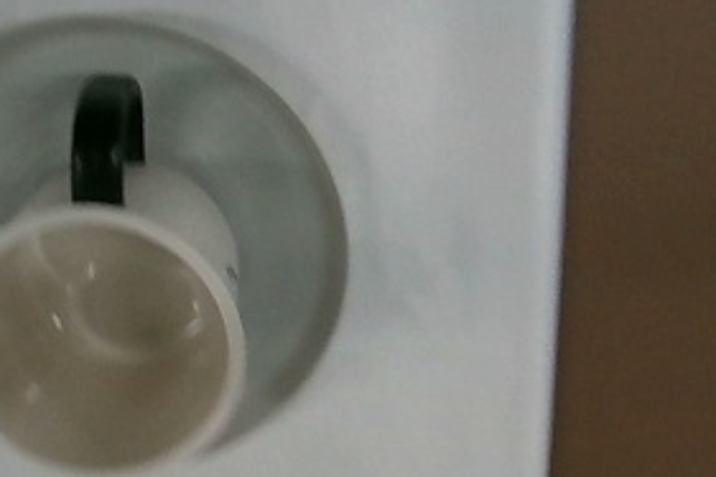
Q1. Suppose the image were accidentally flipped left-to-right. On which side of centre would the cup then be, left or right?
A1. right

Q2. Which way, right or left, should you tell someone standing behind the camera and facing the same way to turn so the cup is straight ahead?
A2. left

